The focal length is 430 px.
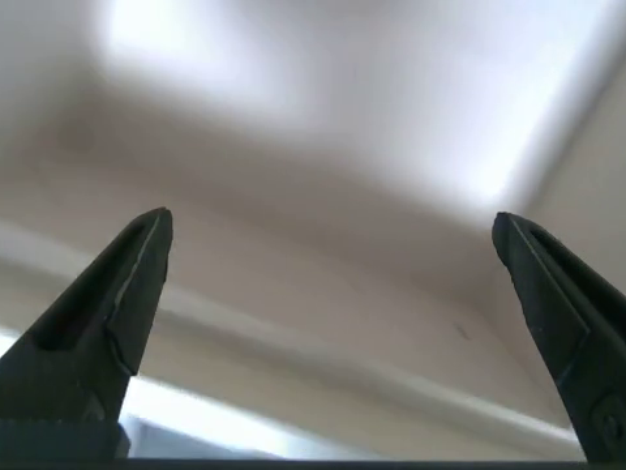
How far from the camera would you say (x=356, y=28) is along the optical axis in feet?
0.95

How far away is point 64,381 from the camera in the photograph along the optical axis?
0.07 meters

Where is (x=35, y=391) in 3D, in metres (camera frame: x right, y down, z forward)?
(-0.046, 0.026, 0.069)

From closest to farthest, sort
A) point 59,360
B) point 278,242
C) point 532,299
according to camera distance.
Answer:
point 59,360 < point 532,299 < point 278,242

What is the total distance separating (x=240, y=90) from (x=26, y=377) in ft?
0.87

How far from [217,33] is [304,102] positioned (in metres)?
0.07

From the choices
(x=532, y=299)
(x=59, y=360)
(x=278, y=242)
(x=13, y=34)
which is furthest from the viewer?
(x=278, y=242)

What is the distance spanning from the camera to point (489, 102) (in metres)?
0.30

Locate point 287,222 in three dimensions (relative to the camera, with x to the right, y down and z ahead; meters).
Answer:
(-0.020, -0.009, 0.331)

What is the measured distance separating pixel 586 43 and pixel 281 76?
20.5 centimetres

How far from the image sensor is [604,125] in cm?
27.4

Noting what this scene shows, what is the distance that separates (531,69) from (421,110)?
3.07 inches

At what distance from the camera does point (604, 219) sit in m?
0.26

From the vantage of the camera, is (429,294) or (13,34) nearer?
(13,34)

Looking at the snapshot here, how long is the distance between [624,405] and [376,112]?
0.852 ft

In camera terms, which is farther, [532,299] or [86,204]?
[86,204]

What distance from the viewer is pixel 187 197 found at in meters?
0.32

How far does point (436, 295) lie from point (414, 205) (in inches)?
2.95

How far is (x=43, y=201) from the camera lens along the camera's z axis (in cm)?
24.8

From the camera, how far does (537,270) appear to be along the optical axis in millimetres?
105

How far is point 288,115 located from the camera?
0.31 metres

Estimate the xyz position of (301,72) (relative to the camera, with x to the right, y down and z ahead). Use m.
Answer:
(-0.008, -0.114, 0.299)
